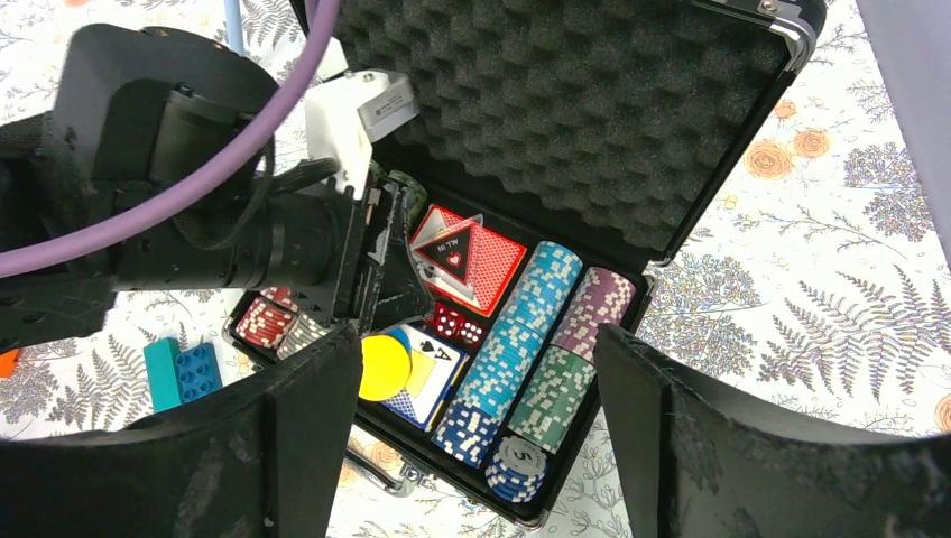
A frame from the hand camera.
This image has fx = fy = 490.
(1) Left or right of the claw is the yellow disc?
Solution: left
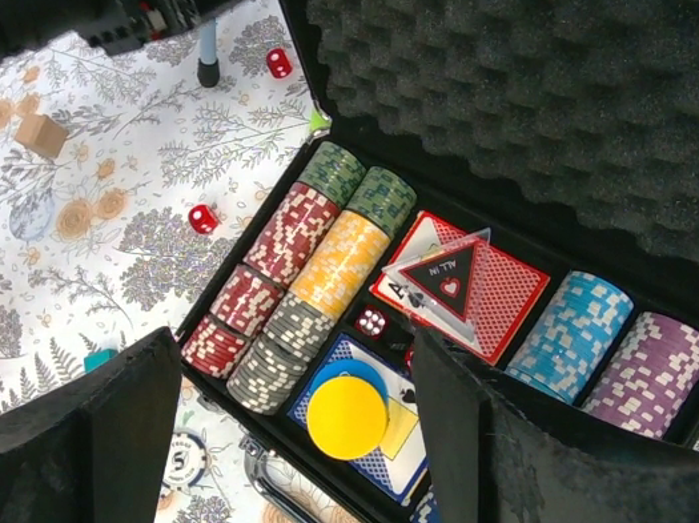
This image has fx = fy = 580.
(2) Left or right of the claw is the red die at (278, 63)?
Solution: left
